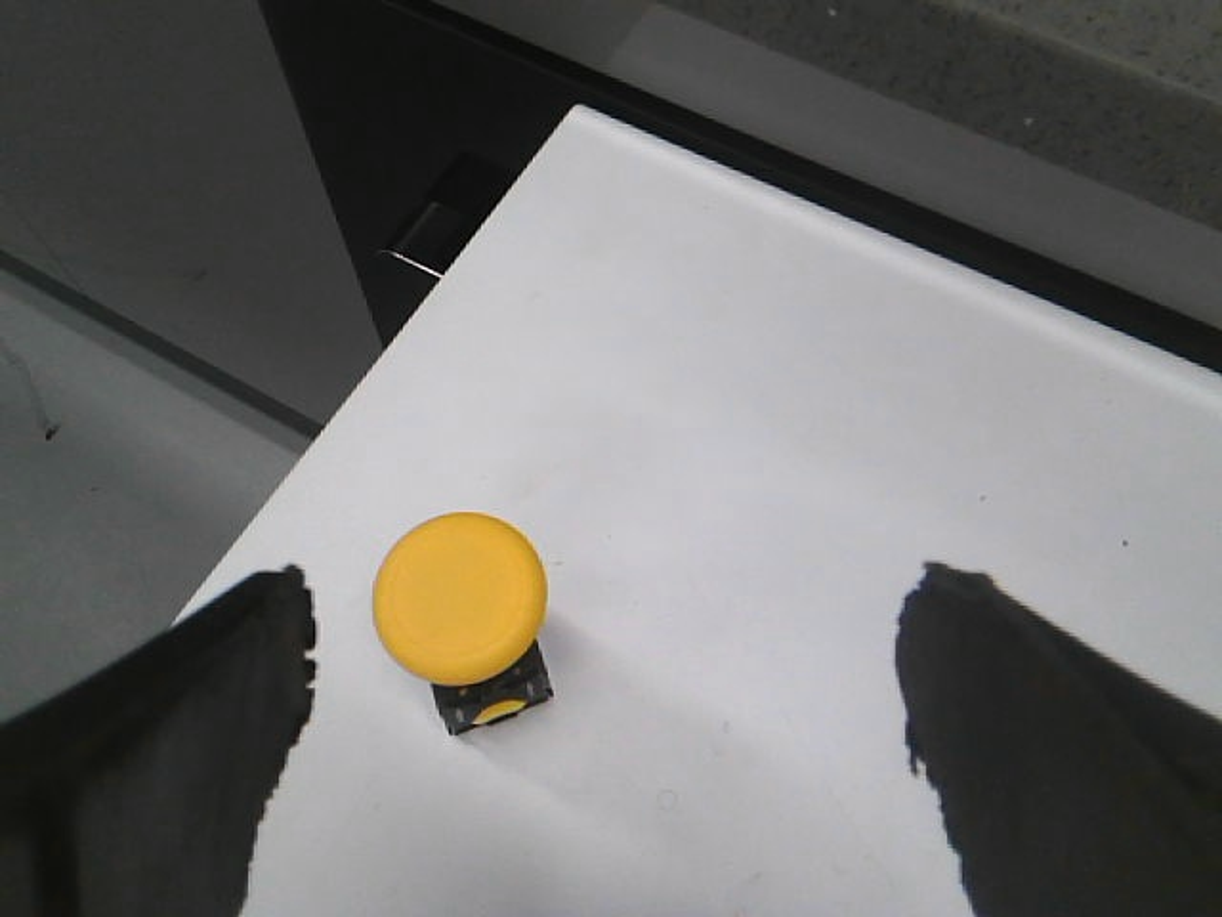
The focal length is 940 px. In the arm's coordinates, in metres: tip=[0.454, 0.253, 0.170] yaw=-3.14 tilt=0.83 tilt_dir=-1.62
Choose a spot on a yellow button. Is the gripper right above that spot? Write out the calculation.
Yellow button: pixel (461, 591)
Spot straight below the gripper: (555, 801)
Gap right in the picture ≈ -0.025 m
Gap up in the picture ≈ 0.036 m
Picture right, in the arm's axes = (cos(yaw), sin(yaw)) = (cos(-3.14), sin(-3.14)) = (-1.000, -0.002)
Picture up, in the arm's axes = (-sin(yaw), cos(yaw)) = (0.002, -1.000)
Move = gap right × picture right + gap up × picture up = -0.025 × (-1.000, -0.002) + 0.036 × (0.002, -1.000) = (0.025, -0.036) m
Goal = tip + move = (0.454, 0.253) + (0.025, -0.036) = (0.479, 0.217) m
Length of the move = √(0.025² + (-0.036)²) = 0.044 m
Lined up (within 0.02 m)? 0.044 ≥ 0.02, so no
